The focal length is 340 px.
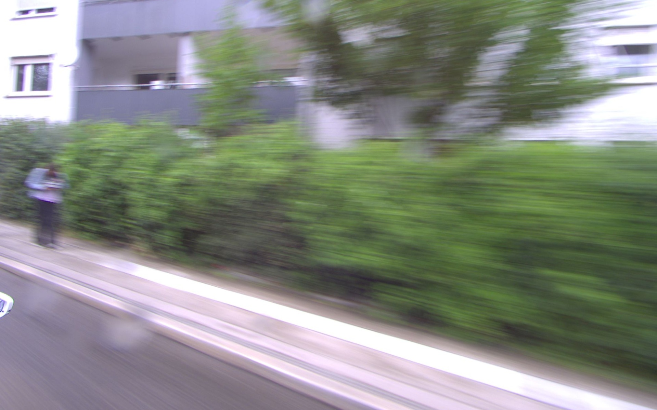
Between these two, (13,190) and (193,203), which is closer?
(193,203)

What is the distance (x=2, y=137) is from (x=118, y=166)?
611cm

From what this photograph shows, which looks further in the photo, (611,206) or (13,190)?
(13,190)

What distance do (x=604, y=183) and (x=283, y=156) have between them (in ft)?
13.7

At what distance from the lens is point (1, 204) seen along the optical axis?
9516 mm

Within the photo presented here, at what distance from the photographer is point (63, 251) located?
640 centimetres

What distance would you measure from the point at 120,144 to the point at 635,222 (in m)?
8.19

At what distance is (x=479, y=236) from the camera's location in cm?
409

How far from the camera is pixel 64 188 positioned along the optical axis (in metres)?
6.87

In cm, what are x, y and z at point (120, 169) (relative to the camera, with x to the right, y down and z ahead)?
(-421, -86, 679)

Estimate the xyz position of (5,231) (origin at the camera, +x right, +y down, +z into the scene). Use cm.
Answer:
(-751, 38, 780)

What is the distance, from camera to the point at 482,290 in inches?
155

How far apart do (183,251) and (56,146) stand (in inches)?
185

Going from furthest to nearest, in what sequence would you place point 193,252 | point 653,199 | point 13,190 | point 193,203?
point 13,190 → point 193,252 → point 193,203 → point 653,199

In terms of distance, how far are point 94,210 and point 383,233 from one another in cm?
680

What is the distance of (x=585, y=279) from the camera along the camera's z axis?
362cm

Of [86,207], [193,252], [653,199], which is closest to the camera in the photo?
[653,199]

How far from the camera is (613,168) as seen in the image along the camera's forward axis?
3.69m

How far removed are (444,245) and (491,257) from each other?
0.55 m

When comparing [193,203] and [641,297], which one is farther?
[193,203]

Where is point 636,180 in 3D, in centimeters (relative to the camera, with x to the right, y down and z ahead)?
(315, -33, 347)

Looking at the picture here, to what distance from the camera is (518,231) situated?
3825 millimetres

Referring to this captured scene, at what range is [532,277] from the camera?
3.95 m
